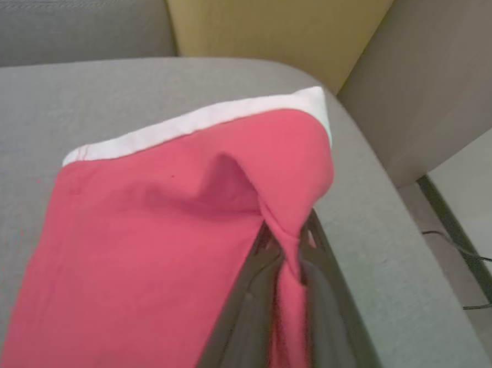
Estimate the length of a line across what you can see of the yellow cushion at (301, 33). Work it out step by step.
Actual size ≈ 30.3 cm
Edge pixels: (174, 33), (374, 33)
Apparent size = 374 - 174 = 200 px
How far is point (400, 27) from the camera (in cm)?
42.4
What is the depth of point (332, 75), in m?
0.473
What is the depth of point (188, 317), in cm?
14.6
